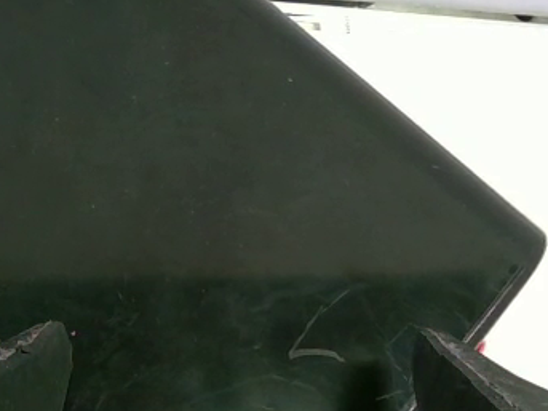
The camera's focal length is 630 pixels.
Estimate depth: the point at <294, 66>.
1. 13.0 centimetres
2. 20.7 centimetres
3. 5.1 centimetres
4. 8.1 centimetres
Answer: 2.
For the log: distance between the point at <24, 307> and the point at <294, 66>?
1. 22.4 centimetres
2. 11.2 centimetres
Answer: 2.
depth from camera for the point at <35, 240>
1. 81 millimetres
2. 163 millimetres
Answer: 2.
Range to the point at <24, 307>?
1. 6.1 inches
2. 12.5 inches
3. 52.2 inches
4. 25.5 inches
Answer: 1.
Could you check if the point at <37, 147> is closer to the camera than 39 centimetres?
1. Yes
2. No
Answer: 1.
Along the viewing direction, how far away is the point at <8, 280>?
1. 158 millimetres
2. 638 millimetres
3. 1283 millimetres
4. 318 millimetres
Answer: 1.
